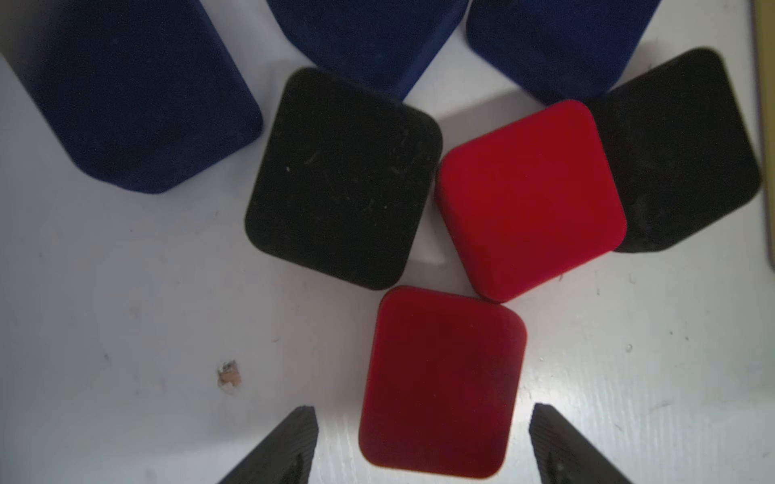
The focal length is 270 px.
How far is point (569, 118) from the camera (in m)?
0.101
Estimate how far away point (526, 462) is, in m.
0.125
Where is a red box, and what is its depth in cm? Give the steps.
Location: (528, 202)
Edge pixels: (451, 237), (609, 168)
Span in the image = sqrt((609 - 451)**2 + (237 - 168)**2) = 172 px
True span ~ 6.4 cm
Distance from the camera = focal length * true span / span in the image = 270 * 6.4 / 172 = 10.0 cm
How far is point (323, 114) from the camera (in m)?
0.094
